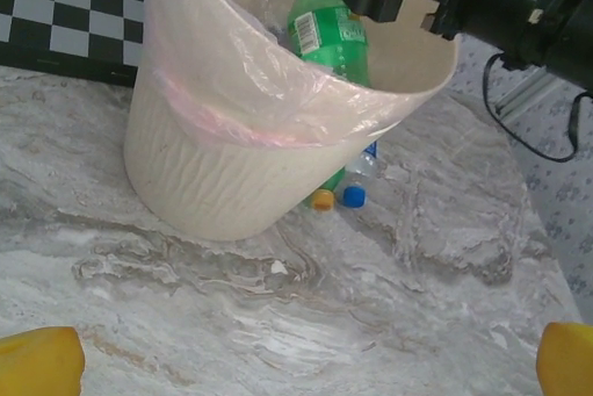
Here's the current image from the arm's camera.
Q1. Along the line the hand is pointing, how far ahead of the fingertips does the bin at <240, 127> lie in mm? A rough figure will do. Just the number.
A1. 250

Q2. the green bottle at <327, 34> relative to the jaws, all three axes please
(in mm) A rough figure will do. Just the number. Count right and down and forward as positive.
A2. [16, -21, 302]

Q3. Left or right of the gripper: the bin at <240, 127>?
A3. left

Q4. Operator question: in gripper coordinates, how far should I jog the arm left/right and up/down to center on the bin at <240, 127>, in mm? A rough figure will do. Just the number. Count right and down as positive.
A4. [-49, 38]

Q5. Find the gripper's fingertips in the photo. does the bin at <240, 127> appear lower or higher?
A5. higher

